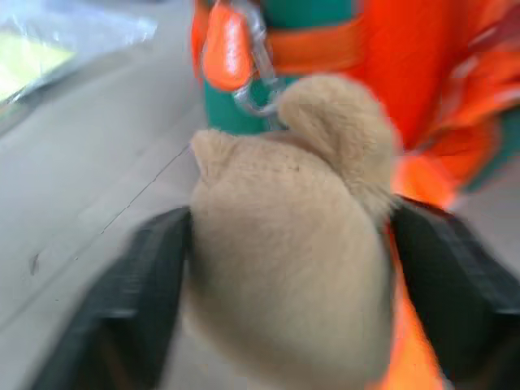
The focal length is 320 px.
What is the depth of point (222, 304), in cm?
8.4
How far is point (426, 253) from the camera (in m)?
0.076
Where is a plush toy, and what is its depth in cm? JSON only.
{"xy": [291, 278], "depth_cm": 7.6}
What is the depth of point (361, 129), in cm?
8.0
